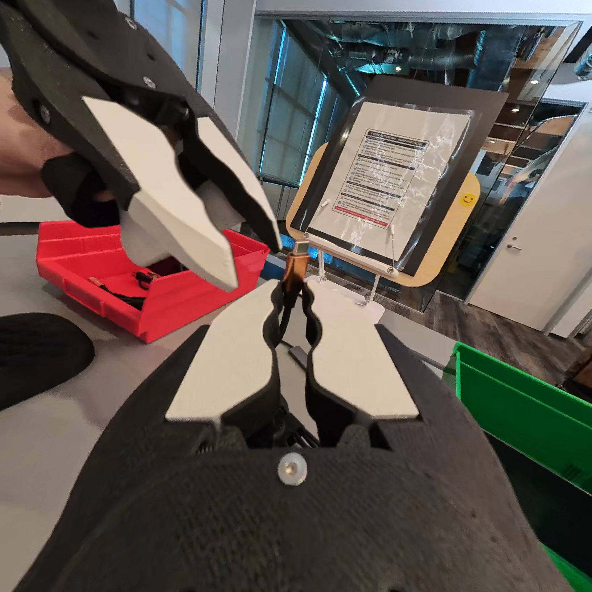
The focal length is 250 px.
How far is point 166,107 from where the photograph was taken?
13.3 cm

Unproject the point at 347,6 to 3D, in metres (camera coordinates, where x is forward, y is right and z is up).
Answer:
(2.283, 0.469, 2.666)

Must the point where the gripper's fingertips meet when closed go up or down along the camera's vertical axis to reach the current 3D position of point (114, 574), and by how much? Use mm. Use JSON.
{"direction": "down", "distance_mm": 49}

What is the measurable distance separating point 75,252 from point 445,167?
2.105 ft

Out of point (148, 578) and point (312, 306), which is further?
point (312, 306)

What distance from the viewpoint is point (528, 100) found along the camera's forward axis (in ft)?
9.01

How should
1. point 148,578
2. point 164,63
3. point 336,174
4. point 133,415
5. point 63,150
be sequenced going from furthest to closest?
point 336,174, point 164,63, point 63,150, point 133,415, point 148,578

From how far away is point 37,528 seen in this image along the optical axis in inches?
6.54

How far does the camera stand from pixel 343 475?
0.05 meters

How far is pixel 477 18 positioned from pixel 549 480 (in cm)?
314.3

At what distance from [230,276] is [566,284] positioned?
4.50 m

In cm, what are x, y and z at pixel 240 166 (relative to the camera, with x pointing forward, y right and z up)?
(16.1, -3.6, 8.4)

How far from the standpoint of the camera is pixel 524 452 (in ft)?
1.11

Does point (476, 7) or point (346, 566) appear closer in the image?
point (346, 566)

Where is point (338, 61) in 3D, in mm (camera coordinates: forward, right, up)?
(3807, 650, 3589)

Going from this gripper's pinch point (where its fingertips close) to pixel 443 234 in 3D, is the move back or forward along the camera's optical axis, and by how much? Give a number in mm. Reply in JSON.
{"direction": "forward", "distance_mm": 315}

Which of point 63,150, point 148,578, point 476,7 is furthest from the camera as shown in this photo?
point 476,7

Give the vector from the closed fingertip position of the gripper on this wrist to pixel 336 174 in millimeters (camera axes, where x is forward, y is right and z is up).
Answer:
(393, 88, 257)

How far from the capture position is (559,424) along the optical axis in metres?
0.32

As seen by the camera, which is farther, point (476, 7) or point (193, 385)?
point (476, 7)

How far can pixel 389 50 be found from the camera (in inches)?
132.75

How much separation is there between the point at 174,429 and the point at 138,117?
5.07 inches

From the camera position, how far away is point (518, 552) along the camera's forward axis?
0.04m

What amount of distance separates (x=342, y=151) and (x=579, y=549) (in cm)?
64.1

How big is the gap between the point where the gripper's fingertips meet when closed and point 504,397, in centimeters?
37.6

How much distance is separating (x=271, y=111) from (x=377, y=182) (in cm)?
452.2

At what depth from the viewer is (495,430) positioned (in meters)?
0.35
